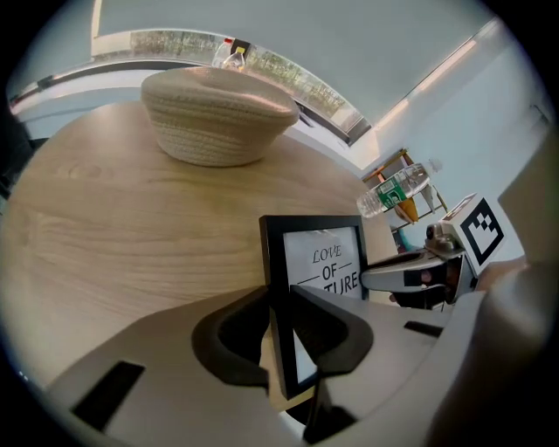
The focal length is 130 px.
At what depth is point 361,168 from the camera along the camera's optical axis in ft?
2.86

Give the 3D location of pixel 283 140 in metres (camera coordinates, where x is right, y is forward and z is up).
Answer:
(0.008, 0.297, 0.204)

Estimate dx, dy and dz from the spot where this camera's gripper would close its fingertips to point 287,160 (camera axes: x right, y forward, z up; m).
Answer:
(0.008, 0.155, 0.185)

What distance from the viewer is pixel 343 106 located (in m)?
0.85

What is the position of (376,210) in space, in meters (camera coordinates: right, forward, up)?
(0.254, 0.305, 0.030)

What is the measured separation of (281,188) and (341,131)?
42.81 inches

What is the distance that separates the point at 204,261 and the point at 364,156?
3.933 feet

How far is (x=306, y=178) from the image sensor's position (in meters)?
0.27

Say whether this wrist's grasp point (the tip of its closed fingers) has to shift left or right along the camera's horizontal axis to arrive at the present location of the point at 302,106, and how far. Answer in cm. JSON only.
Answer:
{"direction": "right", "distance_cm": 14.0}

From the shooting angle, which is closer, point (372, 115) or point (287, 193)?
point (287, 193)

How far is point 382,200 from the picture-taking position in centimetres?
27.9

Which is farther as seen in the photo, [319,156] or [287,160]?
[319,156]

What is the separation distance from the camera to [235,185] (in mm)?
178

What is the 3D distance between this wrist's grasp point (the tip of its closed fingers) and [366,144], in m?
1.22

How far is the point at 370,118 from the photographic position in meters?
0.68

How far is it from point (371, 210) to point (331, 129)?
915 mm

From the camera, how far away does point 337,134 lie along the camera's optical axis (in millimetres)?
915

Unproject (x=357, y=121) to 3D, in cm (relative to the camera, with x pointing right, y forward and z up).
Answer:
(65.0, 85.8, 84.6)

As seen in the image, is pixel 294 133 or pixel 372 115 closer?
pixel 294 133

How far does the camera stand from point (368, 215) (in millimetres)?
329

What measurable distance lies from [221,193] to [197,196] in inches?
1.19

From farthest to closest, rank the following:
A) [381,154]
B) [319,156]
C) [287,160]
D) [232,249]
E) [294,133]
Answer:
[381,154] → [294,133] → [319,156] → [287,160] → [232,249]

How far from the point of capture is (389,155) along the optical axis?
0.78 meters

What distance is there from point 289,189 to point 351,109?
1213 mm

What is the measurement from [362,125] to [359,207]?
39.95 inches

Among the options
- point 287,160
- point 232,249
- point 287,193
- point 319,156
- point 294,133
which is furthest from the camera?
point 294,133
